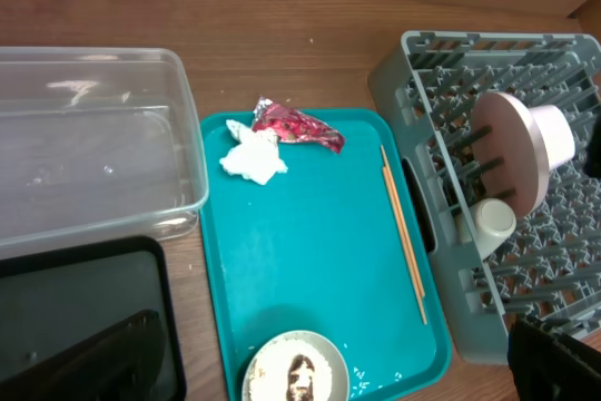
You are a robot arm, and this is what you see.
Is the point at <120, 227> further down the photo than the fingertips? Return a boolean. false
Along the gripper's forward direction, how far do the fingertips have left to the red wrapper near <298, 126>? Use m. 0.435 m
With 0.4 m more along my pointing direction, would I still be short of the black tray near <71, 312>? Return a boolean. false
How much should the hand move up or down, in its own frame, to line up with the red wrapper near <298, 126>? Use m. down 0.058 m
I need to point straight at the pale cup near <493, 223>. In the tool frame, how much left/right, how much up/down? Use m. right 0.205 m and down 0.163 m
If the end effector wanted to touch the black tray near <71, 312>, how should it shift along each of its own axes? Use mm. left 281 mm, down 199 mm and forward 216 mm
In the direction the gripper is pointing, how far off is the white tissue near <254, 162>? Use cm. 37.3 cm
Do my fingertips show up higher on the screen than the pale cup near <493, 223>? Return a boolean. false
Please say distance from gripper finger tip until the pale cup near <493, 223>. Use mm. 433 mm
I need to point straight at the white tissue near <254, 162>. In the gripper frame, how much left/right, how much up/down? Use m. left 0.109 m and down 0.089 m
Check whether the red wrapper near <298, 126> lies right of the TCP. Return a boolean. false
